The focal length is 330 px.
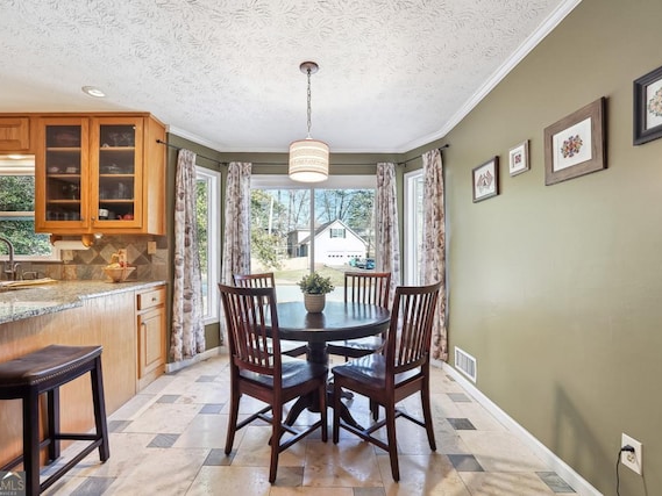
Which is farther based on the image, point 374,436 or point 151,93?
point 151,93

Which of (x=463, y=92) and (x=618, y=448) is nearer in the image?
(x=618, y=448)

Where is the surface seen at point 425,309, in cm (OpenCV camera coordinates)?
(54, 36, 192)

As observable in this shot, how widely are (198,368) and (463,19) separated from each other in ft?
11.9

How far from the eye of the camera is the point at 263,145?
12.9ft

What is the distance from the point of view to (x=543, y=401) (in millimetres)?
1959

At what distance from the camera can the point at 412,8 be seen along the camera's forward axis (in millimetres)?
1708

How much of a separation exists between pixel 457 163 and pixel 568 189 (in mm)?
1513

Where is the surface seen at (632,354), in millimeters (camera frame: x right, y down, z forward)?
(1262, 449, 1415)

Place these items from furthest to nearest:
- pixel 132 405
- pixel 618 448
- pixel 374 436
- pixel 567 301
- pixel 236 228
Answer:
pixel 236 228, pixel 132 405, pixel 374 436, pixel 567 301, pixel 618 448

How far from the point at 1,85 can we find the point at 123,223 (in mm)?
1300

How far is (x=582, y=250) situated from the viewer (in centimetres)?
167

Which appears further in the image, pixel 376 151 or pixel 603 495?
pixel 376 151

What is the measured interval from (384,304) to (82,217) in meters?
2.92

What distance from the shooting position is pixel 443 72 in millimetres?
2356

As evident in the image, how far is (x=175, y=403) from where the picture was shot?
2.64m

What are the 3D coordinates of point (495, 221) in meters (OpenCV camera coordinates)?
(1.24, -0.20, 2.52)

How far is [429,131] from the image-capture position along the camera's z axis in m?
3.56

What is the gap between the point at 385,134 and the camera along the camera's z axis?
11.7 ft

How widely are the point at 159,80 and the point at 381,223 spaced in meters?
2.60

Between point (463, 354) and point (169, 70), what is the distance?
331cm

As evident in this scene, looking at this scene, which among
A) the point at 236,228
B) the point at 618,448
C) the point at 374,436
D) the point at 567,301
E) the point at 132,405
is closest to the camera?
the point at 618,448

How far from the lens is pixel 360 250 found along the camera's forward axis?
14.1 ft
